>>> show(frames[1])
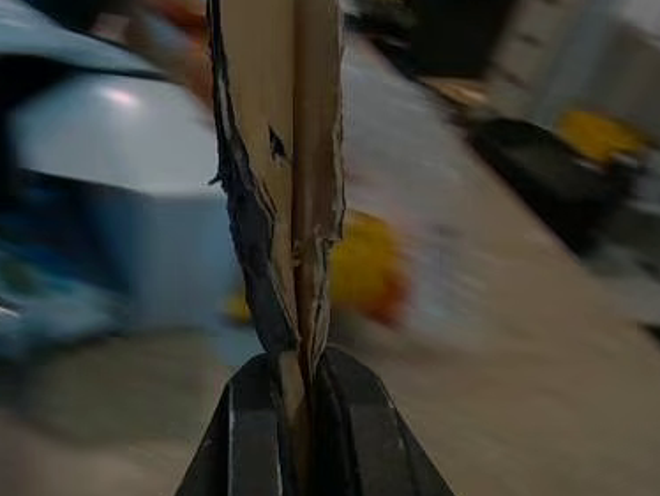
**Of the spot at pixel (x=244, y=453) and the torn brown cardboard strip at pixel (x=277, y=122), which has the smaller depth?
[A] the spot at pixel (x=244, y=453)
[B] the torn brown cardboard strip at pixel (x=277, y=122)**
[A]

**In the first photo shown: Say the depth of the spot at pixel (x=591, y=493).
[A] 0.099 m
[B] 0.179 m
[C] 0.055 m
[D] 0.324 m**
[D]

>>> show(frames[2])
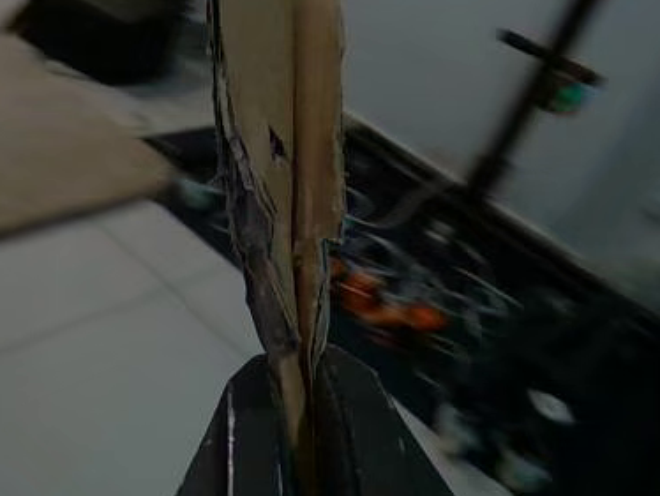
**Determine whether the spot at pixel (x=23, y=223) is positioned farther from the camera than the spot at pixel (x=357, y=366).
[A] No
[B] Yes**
[B]

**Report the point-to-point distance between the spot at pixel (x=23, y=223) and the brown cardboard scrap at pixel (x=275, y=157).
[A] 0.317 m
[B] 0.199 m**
[B]

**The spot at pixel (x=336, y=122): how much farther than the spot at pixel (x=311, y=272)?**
0.023 m

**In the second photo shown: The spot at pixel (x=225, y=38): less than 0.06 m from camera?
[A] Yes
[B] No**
[B]

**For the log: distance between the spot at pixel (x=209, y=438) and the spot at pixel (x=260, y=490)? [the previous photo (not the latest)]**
0.012 m

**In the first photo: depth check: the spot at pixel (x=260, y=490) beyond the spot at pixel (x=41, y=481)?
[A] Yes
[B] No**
[B]

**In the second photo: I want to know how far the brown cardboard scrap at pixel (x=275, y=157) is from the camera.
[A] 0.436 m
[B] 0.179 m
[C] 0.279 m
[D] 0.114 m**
[D]

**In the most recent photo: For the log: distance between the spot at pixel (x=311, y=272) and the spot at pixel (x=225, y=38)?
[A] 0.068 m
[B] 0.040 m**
[B]

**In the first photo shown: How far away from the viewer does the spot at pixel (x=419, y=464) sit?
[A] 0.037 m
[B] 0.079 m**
[B]

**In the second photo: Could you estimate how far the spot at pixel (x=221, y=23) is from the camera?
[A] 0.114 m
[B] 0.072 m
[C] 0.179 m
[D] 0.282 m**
[A]

